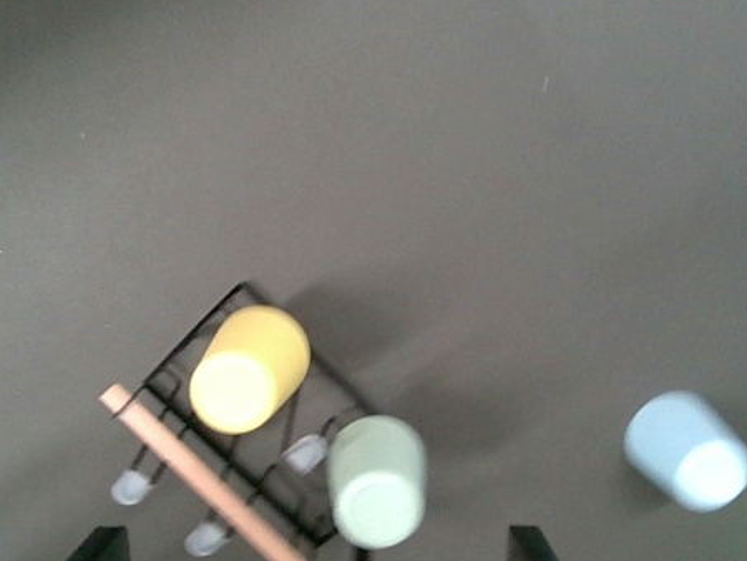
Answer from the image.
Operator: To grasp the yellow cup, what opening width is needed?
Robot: 63 mm
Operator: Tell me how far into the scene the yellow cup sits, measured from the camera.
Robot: 415 mm
